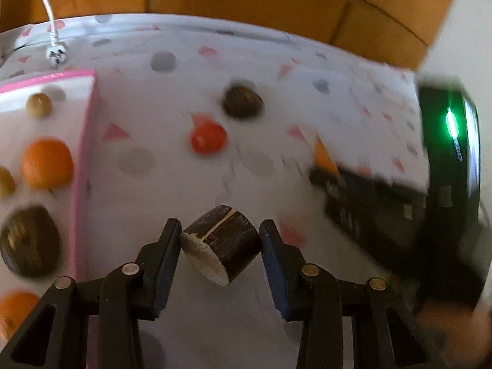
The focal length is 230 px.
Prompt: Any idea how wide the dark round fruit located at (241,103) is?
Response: 4.2 centimeters

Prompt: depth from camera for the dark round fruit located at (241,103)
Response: 22.6 centimeters

